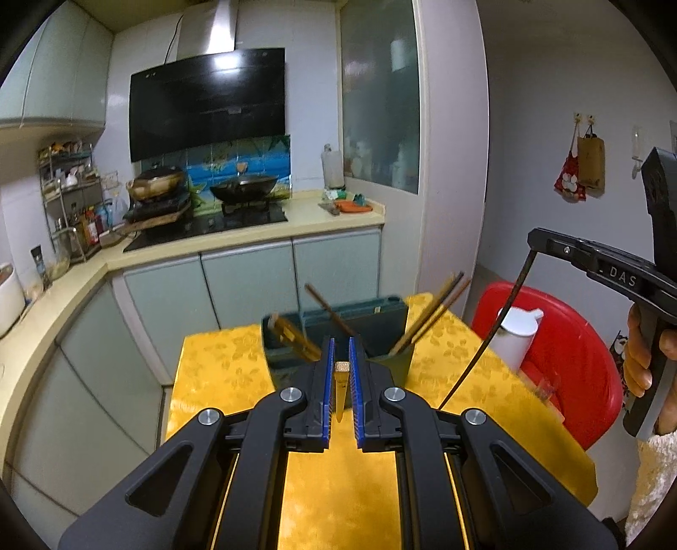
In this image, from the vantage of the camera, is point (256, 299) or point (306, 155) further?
point (306, 155)

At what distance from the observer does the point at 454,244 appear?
0.91 m

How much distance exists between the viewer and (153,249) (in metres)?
0.81

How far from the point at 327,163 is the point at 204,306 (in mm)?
972

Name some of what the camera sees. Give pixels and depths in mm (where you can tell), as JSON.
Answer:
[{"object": "green utensil holder", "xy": [389, 315], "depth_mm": 370}, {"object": "yellow table", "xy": [220, 372], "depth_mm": 456}, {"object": "pale wooden chopstick", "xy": [339, 394]}]

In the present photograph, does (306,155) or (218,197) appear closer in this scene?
(218,197)

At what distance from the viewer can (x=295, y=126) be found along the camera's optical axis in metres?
1.26

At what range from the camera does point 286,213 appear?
1127 millimetres

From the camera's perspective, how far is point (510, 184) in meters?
1.69

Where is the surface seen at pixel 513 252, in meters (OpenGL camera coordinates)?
(1.484, 0.241, -1.834)

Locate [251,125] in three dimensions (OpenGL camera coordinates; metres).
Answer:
(-0.431, 0.775, -1.077)

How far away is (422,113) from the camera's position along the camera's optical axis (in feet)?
2.19

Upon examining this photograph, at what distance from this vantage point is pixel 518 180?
1606 mm

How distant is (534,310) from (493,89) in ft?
6.62

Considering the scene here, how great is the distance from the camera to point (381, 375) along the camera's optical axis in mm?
92

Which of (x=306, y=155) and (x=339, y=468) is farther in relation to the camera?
(x=306, y=155)

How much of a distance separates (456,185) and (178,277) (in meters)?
1.08

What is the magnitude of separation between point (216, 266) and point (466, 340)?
868 millimetres
